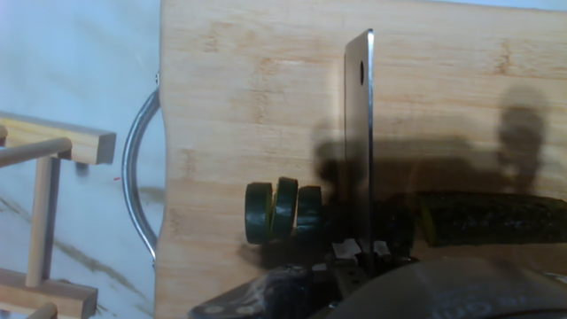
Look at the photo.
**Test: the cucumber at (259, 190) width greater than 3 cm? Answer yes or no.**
no

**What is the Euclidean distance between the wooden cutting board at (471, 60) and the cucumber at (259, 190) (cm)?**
14.7

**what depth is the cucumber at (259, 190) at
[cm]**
23.4

